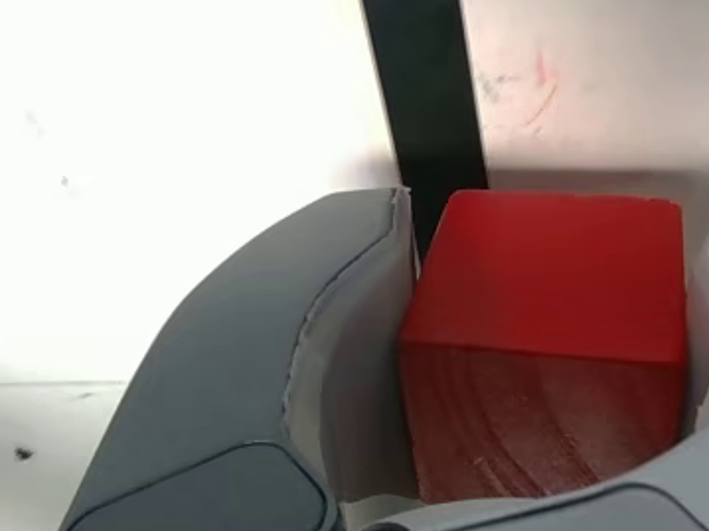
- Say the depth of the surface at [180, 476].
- 7.4 centimetres
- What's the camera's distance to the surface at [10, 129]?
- 17.5 centimetres
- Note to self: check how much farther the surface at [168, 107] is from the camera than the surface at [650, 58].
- 2.9 centimetres
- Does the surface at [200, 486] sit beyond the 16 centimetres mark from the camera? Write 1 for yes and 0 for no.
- 0
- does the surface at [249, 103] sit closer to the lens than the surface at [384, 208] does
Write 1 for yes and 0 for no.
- 0
